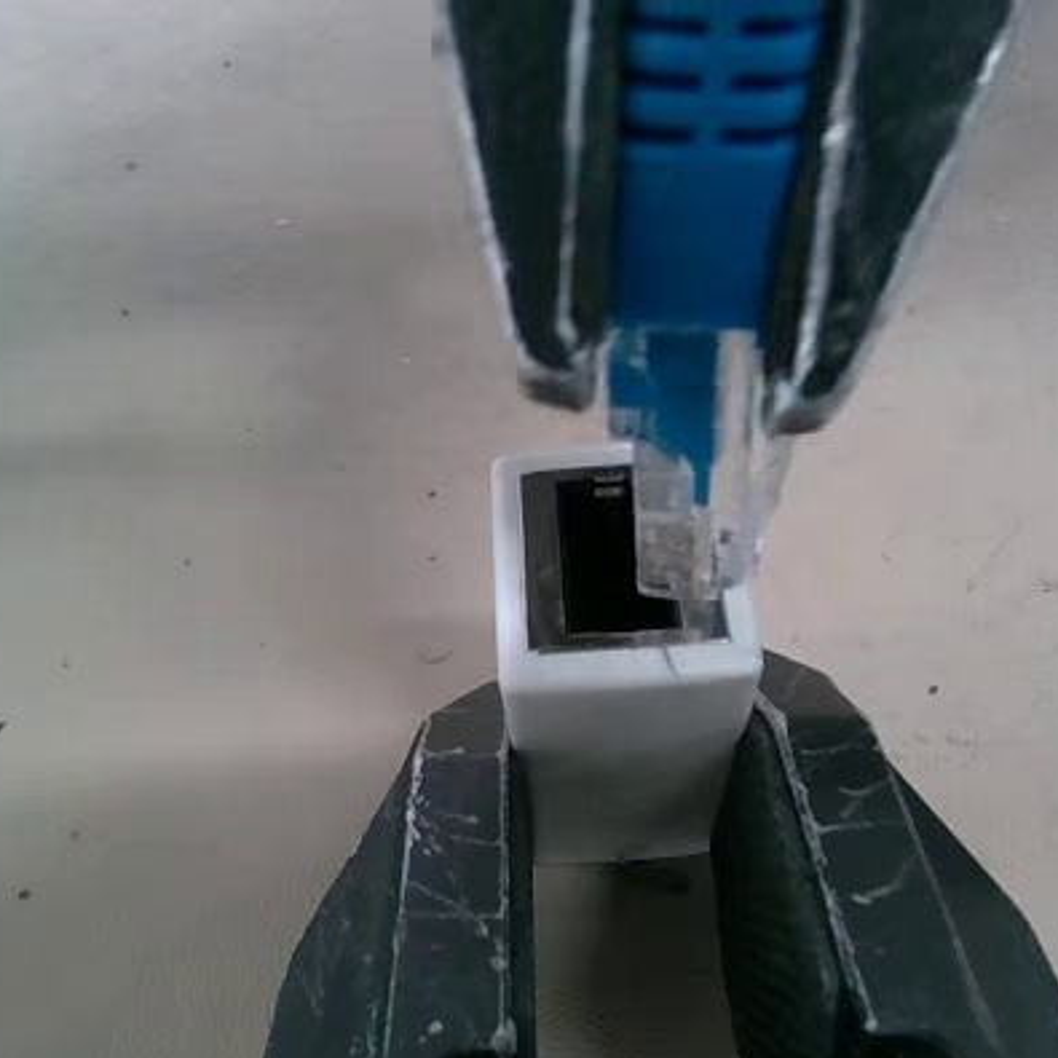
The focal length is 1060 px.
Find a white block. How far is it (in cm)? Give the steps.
Pixel: (620, 721)
Edge pixels: (498, 657), (760, 645)
Apparent size = sqrt((760 - 498)**2 + (657 - 645)**2) = 262 px
True size ~ 1.8 cm
Depth = focal length * true size / apparent size = 1060 * 1.8 / 262 = 7.3 cm
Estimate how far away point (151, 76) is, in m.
0.161
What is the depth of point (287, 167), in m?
0.146
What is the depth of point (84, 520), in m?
0.120
